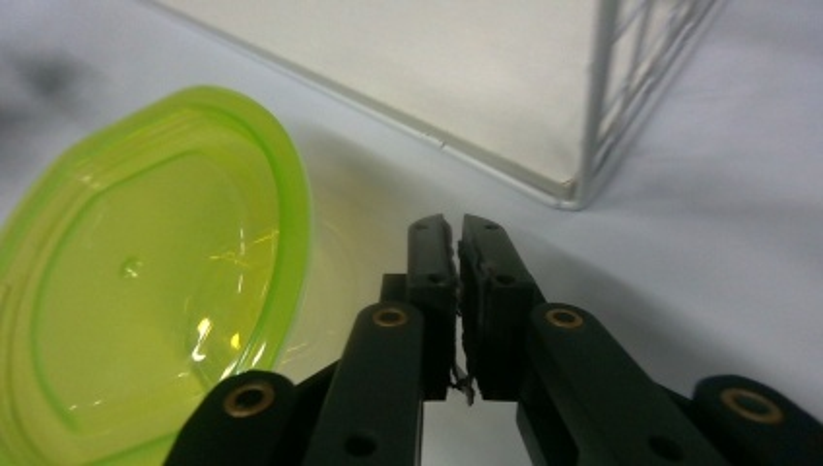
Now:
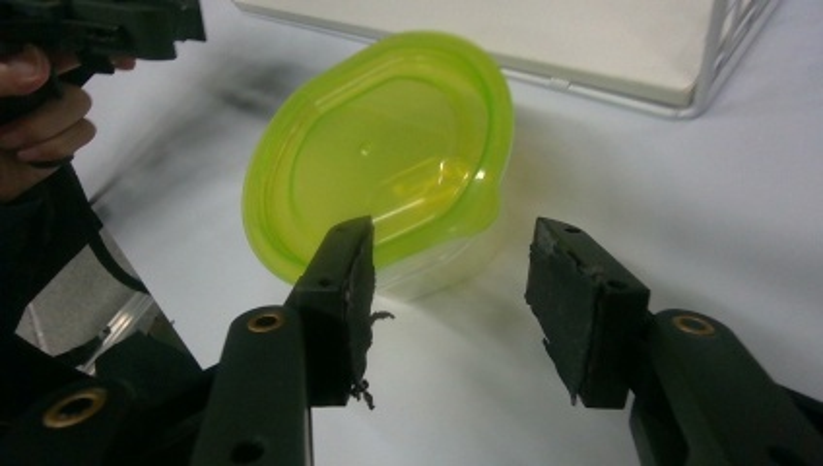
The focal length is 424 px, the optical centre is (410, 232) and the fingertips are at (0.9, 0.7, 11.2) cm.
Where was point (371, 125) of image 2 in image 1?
[146, 224]
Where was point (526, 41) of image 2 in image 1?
[394, 82]
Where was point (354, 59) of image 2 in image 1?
[138, 116]
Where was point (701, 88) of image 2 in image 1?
[582, 183]
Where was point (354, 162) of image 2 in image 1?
[120, 288]
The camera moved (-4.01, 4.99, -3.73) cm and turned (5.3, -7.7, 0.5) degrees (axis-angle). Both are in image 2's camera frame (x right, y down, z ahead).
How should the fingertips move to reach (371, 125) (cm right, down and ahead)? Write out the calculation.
Match in image 1: (146, 224)
Lens distortion: small
Without the rotation = (146, 224) rotated by (-5.3, 7.7, -0.5) degrees = (219, 264)
Shift in x = 219 − 371 = -152 px
Pixels from centre = 219 − 410 = -191 px
Depth = (focal length × move right − pixels from centre × move ahead) / shift = (424 × (-4.01) − (-191) × (-3.73)) / (-152) = (-1700.24 − 712.43) / (-152) = -2412.67 / (-152) = 15.9 cm
Right of the camera = (x − centre x) × depth / focal length = (371 − 410) × 15.9 / 424 = -1.5 cm
Down from the camera = (y − centre y) × depth / focal length = (125 − 232) × 15.9 / 424 = -4.0 cm
From the fingertips = (right, down, depth) − fingertips = (-1.5, -4.0, 15.9) − (0.9, 0.7, 11.2) = (-2.4, -4.7, 4.7) cm
If I closed now, would that point be between the fingertips? no
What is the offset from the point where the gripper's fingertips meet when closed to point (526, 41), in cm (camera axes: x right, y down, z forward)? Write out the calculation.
Match in image 1: (394, 82)
Lens distortion: small
Without the rotation = (394, 82) rotated by (-5.3, 7.7, -0.5) degrees = (450, 124)
Shift in y = 124 − 41 = 83 px
Pixels from centre = 124 − 232 = -108 px
Depth = (focal length × move down − pixels from centre × move ahead) / shift = (424 × 4.99 − (-108) × (-3.73)) / 83 = (2115.76 − 402.84) / 83 = 1712.92 / 83 = 20.6 cm
Right of the camera = (x − centre x) × depth / focal length = (526 − 410) × 20.6 / 424 = 5.6 cm
Down from the camera = (y − centre y) × depth / focal length = (41 − 232) × 20.6 / 424 = -9.3 cm
From the fingertips = (right, down, depth) − fingertips = (5.6, -9.3, 20.6) − (0.9, 0.7, 11.2) = (4.7, -10.0, 9.4) cm
If I closed now, would that point be between the fingertips? no
